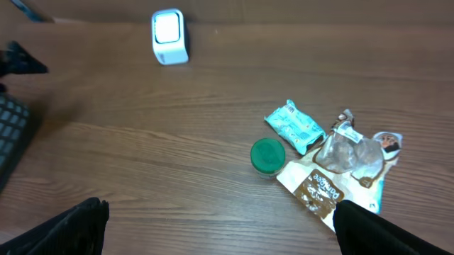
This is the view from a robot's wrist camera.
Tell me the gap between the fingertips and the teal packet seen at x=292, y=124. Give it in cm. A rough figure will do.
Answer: Approx. 44 centimeters.
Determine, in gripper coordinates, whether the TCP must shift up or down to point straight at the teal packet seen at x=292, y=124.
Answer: Down.
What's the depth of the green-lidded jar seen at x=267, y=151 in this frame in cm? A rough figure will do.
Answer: Approx. 43 centimeters.
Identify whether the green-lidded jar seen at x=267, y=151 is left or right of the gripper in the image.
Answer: Right.
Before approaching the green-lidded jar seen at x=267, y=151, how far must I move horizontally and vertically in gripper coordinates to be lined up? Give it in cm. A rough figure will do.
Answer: Right by 8 centimeters, down by 15 centimeters.
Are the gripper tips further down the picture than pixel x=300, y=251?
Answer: No.
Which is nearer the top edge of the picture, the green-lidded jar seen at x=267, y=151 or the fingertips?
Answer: The green-lidded jar seen at x=267, y=151.
